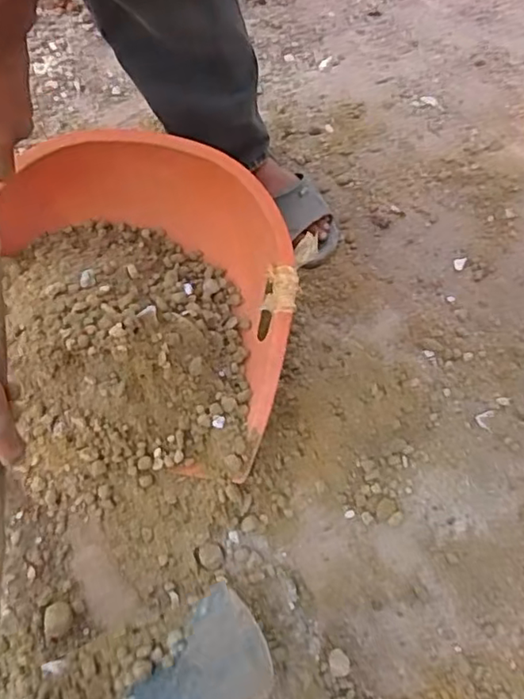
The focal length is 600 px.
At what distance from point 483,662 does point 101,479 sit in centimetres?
46.8

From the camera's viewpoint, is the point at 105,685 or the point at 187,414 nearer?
the point at 105,685

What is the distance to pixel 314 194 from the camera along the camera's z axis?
952 mm

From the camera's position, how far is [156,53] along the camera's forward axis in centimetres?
73.0

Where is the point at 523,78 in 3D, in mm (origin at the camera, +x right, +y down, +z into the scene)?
(493, -520, 1126)

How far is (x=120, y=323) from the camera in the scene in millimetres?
673

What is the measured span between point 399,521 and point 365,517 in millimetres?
45

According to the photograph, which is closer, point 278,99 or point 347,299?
point 347,299

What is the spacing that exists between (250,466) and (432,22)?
3.315 feet

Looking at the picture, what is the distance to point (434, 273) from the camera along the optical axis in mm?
947

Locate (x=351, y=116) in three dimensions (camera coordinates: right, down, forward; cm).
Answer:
(15.9, -42.3, 105.9)

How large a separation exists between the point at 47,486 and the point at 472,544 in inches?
19.94

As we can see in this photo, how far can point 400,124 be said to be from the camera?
1.043 metres

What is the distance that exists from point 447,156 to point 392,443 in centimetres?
51.2

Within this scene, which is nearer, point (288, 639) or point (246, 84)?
point (288, 639)

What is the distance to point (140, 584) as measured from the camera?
0.670m

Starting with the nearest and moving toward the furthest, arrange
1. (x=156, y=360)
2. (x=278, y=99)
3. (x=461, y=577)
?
1. (x=156, y=360)
2. (x=461, y=577)
3. (x=278, y=99)

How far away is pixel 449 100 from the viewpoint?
3.505 feet

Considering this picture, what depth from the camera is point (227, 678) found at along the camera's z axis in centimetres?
53.1

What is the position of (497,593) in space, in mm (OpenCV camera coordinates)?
(271, 279, 759)

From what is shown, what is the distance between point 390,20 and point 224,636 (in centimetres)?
115.5

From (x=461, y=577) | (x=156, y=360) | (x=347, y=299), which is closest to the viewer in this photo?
(x=156, y=360)

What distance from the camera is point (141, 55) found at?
0.733 metres
